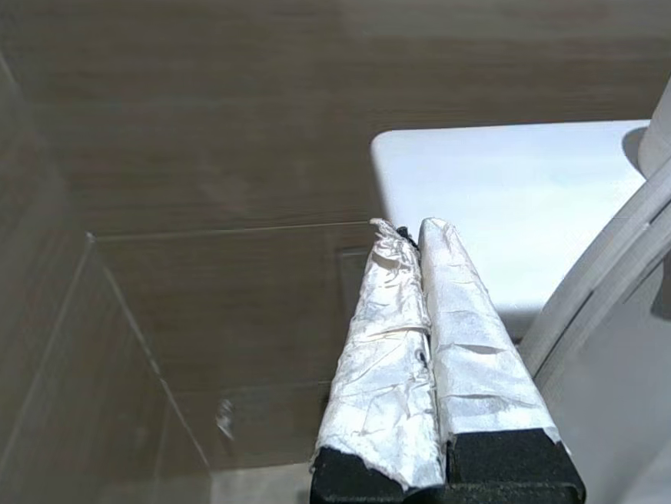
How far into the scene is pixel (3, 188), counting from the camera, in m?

Roughly 0.415 m.

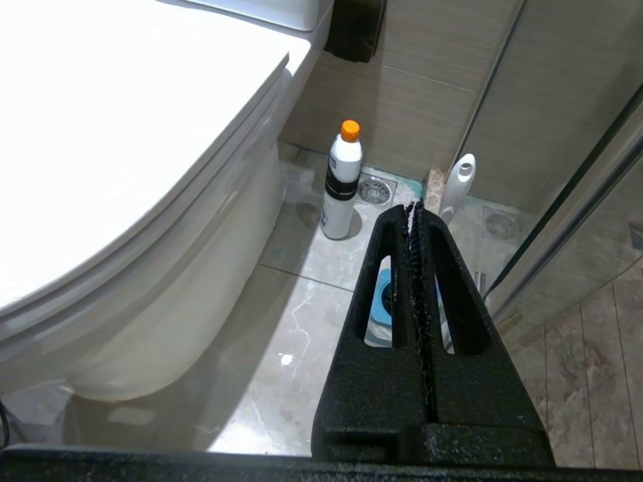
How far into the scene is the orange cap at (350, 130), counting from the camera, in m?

Roughly 0.743 m.

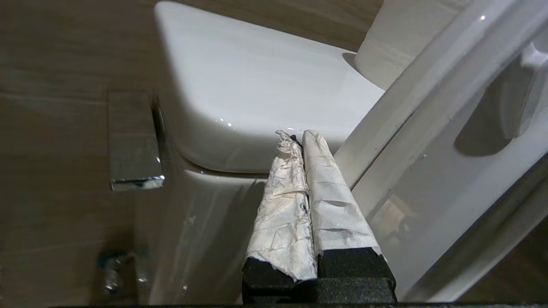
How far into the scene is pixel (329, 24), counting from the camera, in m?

Roughly 0.438 m.

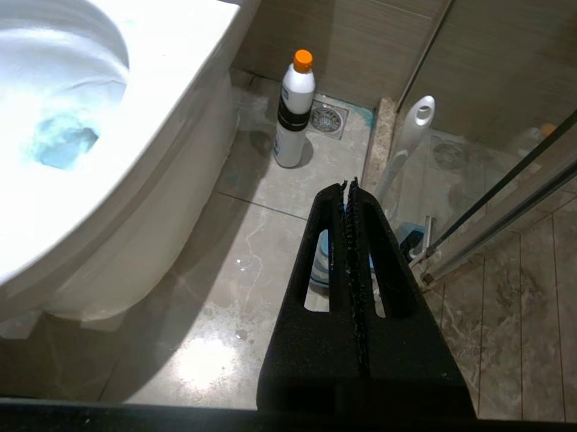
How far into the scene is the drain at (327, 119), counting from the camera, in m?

Roughly 0.955 m.

